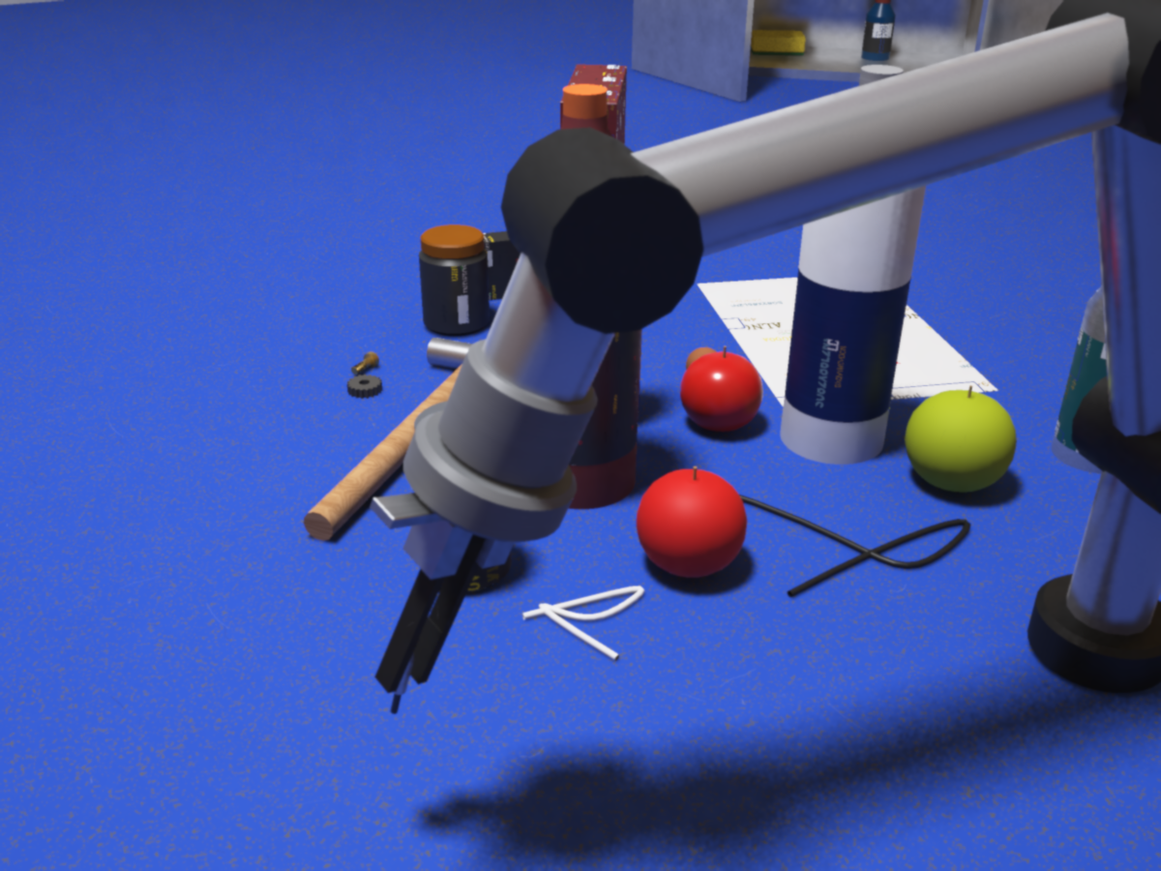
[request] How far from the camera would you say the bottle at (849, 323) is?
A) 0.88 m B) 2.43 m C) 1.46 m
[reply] A)
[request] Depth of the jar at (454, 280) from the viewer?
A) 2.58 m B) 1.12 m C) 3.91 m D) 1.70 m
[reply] B)
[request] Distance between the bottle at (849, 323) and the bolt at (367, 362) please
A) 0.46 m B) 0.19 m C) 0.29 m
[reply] A)
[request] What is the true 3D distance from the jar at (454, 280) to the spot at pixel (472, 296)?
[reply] 0.03 m
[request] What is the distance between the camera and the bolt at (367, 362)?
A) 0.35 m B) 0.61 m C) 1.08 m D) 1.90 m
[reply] C)
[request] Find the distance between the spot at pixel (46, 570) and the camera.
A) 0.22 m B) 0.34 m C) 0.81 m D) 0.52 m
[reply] C)
